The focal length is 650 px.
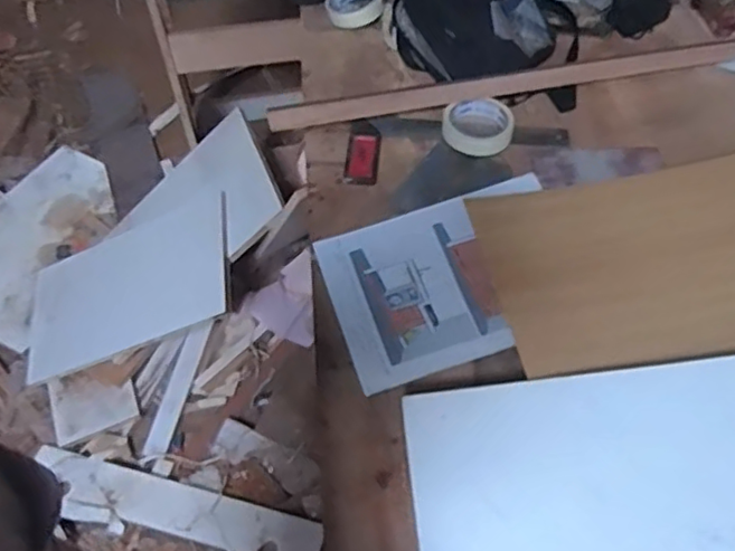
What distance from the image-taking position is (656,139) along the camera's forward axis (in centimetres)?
89.6

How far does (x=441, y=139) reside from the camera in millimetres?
890

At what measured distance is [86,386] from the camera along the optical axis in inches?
61.35

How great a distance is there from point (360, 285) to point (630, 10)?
0.63 metres

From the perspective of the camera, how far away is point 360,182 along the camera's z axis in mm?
855

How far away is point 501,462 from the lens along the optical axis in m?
0.64

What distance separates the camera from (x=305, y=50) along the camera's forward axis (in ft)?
3.39

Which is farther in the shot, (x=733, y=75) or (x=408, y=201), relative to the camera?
(x=733, y=75)

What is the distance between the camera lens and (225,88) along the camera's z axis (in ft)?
6.76

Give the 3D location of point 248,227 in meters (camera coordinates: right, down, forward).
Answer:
(-0.262, -0.108, 1.503)

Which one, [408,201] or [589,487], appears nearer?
[589,487]

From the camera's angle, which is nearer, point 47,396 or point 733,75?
point 733,75

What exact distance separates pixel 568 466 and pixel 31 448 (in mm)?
1265

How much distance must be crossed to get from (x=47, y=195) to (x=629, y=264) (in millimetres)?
1631

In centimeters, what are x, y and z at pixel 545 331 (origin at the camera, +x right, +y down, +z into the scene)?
(20.2, 6.3, 71.5)

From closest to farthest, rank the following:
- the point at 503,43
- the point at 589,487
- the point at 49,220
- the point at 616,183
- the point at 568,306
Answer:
the point at 589,487 → the point at 568,306 → the point at 616,183 → the point at 503,43 → the point at 49,220

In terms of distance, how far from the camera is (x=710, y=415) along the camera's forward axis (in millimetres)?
632

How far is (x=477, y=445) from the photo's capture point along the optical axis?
2.122 ft

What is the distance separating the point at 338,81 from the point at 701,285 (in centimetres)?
59.6

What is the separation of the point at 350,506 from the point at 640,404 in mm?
314

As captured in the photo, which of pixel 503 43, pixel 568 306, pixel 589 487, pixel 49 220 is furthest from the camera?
pixel 49 220

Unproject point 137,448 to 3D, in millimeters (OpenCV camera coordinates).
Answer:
(-501, 382, 1492)

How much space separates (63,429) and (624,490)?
1.30 m
